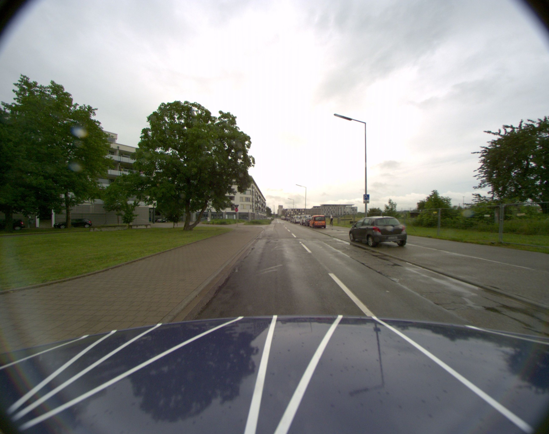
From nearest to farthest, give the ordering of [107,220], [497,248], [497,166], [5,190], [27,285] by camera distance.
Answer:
[27,285] < [497,248] < [5,190] < [497,166] < [107,220]

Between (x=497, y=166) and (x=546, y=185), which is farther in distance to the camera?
(x=497, y=166)

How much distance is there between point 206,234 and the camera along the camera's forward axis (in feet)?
55.7

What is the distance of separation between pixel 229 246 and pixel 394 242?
8.37 metres

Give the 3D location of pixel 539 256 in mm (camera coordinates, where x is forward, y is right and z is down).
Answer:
(7335, 10050, 1406)

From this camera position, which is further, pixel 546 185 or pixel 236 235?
pixel 546 185

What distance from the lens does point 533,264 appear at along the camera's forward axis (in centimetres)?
624

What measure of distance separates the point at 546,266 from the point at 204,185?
64.5ft

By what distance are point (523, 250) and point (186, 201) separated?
22777 mm

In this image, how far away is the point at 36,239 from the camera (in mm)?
11440

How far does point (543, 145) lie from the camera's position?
58.1ft

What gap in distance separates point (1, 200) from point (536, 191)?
1736 inches

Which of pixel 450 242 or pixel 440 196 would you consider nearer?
pixel 450 242

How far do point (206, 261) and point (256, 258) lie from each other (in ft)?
6.40

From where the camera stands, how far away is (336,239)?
46.4 feet

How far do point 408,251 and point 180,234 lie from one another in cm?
1623

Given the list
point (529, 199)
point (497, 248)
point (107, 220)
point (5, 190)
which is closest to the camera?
point (497, 248)

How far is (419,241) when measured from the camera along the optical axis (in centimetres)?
1171

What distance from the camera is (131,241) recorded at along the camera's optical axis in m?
11.8

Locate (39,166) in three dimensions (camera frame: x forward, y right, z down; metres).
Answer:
(15.86, -19.39, -4.36)

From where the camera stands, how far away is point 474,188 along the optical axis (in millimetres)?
22739

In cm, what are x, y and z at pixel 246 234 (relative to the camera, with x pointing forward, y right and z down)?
(1831, -280, 140)

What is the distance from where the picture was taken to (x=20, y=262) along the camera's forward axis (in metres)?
6.31
